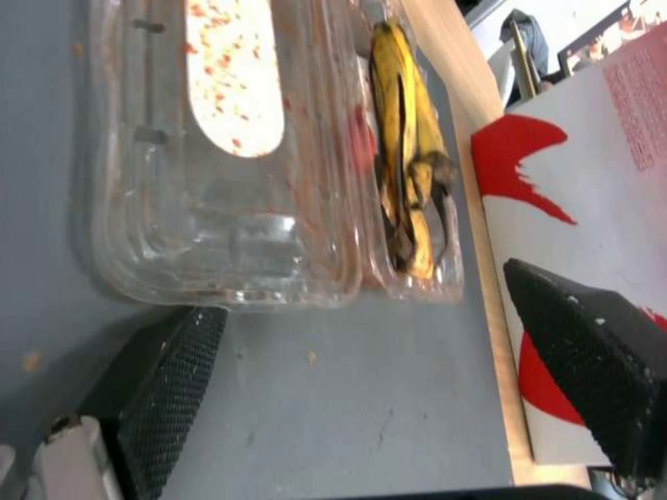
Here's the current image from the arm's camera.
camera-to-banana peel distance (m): 0.217
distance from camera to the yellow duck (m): No yellow duck in this image
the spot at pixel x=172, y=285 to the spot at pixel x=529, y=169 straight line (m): 0.380
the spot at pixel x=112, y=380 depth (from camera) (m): 0.073
